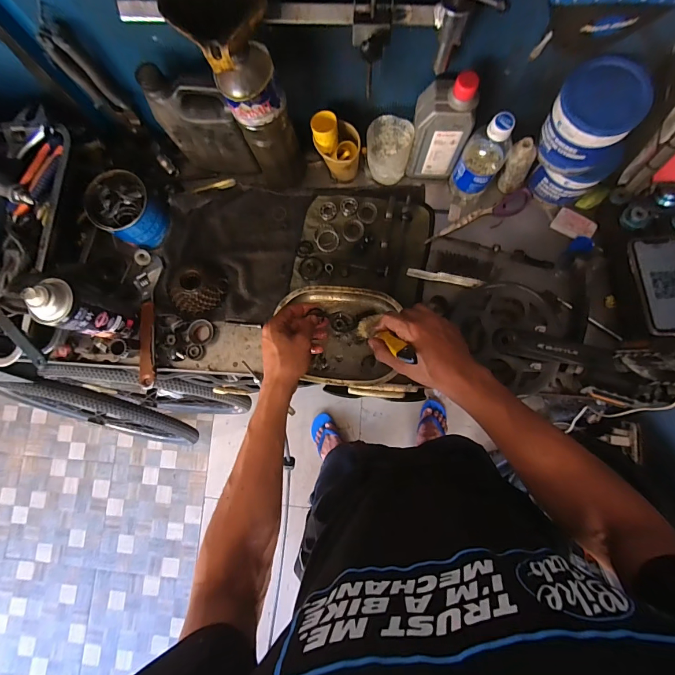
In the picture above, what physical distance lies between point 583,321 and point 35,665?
2.151 m

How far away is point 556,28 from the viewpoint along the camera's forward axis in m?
0.409

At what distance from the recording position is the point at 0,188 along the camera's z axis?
50.5cm

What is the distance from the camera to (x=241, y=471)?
1.366 ft

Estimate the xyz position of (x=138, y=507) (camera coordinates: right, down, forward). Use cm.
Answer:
(-80.2, 68.5, 142.1)

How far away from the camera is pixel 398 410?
54.80 inches

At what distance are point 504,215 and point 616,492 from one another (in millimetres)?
455

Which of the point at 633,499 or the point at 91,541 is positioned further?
the point at 91,541

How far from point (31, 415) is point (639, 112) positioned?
2.084 m

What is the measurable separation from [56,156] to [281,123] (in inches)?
14.69

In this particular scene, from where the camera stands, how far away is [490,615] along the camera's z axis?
205mm

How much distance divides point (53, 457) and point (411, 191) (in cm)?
177.5

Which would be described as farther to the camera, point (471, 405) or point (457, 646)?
point (471, 405)

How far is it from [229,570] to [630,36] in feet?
2.461

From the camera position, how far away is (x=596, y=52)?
16.86 inches

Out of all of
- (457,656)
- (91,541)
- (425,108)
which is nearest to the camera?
(457,656)

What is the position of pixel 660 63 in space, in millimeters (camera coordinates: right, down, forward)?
(402, -341, 438)

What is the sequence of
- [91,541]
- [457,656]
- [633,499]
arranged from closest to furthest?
1. [457,656]
2. [633,499]
3. [91,541]

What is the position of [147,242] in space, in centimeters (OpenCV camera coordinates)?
(-33.3, -16.6, 61.6)

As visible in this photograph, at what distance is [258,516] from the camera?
0.401 meters

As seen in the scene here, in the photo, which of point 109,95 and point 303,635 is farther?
point 109,95

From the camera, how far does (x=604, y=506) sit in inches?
13.85

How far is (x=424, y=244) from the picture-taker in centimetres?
61.1
